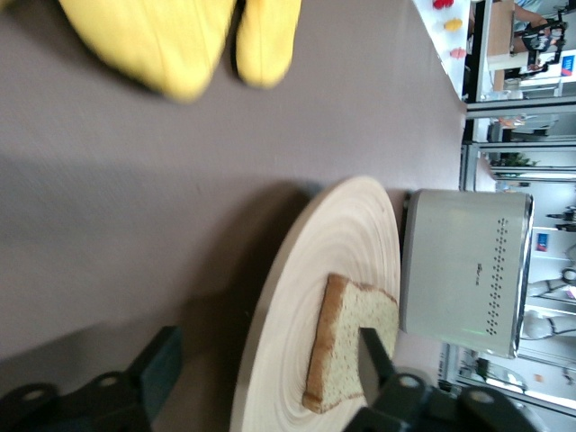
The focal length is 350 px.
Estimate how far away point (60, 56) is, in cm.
12.9
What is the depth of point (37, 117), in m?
0.125
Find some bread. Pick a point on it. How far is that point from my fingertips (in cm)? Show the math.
Where the fingertips would meet: at (268, 351), depth: about 16.4 cm
Bread: at (353, 305), depth: about 28.2 cm
Ahead = object depth - fingertip depth = 28.2 - 16.4 = 11.8 cm
Right of the fingertips: about 6.1 cm
Down from the fingertips: about 0.7 cm
Distance = sqrt(ahead^2 + right^2 + down^2) = sqrt(11.8^2 + 6.1^2 + 0.7^2) = 13.3 cm
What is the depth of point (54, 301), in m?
0.135
